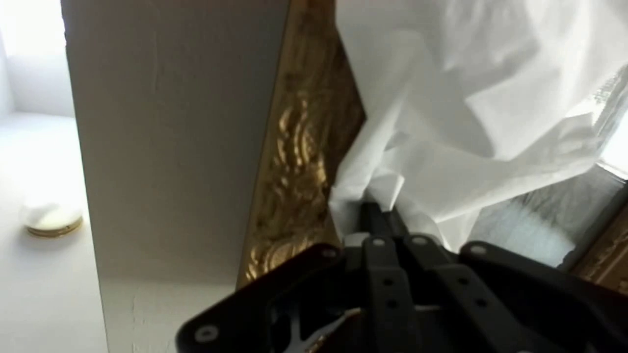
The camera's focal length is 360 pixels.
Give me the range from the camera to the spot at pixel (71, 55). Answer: 15.4 centimetres.
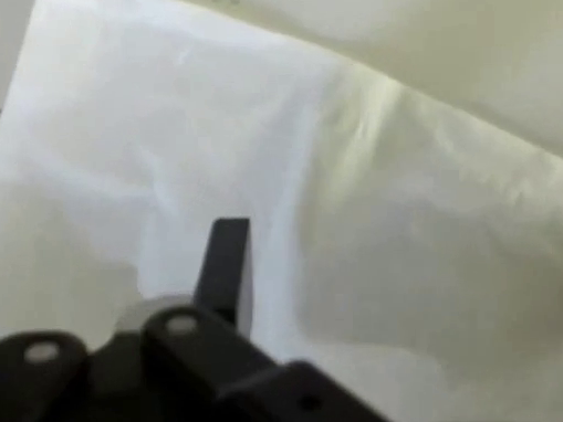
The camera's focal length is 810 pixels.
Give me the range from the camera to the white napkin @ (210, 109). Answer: 17.0 centimetres.
